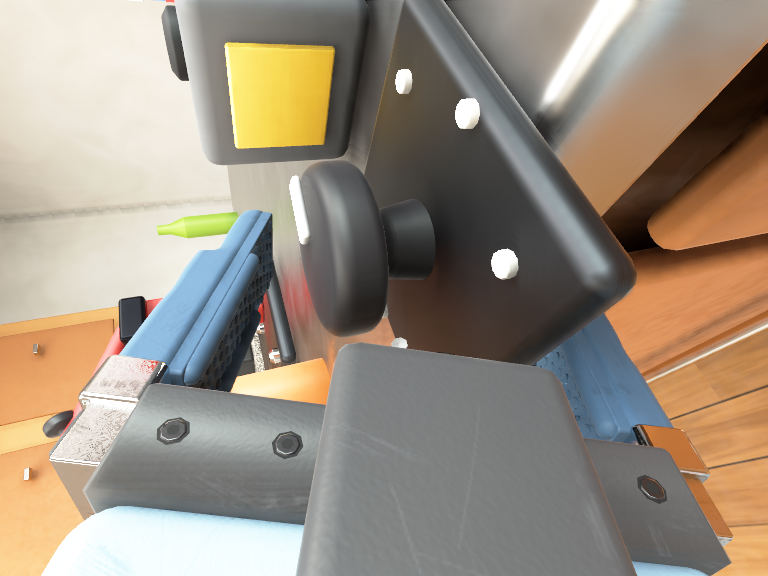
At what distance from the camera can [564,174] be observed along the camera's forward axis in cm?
6.4

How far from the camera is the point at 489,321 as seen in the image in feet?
0.261

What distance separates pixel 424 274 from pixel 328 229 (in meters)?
0.030

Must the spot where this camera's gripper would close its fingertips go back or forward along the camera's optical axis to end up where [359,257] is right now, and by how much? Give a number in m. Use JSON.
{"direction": "back", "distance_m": 0.080}

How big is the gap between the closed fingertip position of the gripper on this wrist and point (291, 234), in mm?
205

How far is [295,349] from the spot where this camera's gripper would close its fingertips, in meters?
0.314

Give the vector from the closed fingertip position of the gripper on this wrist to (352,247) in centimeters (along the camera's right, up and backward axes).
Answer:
(-1.2, -0.1, 8.0)

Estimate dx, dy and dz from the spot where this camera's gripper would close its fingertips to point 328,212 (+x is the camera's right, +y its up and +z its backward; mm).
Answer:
(-16, 6, 79)

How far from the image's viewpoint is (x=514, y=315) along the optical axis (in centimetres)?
7.2

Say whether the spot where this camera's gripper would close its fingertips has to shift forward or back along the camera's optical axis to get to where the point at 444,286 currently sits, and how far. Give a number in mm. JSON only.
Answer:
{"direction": "back", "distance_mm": 64}

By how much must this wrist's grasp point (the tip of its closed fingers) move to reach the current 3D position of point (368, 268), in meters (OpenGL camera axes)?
(-0.009, -0.005, 0.079)

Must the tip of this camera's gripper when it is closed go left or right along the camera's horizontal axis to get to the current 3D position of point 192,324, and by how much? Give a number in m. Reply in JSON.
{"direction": "left", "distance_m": 0.050}

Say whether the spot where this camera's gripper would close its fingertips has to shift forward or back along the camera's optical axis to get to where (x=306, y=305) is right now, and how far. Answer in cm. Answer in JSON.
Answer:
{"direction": "forward", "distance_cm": 17.3}

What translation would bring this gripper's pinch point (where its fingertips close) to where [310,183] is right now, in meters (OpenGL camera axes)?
(-0.021, 0.013, 0.072)

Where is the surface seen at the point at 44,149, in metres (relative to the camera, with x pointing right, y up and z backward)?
(-2.116, 0.863, -2.601)

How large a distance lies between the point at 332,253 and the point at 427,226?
0.026m

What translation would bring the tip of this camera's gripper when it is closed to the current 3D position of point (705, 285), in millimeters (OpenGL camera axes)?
(188, -7, -94)

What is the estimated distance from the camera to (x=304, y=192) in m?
0.093

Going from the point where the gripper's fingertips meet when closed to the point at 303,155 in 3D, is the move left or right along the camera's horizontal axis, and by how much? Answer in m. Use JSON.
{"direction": "left", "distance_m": 0.037}

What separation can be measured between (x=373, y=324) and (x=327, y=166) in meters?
0.034
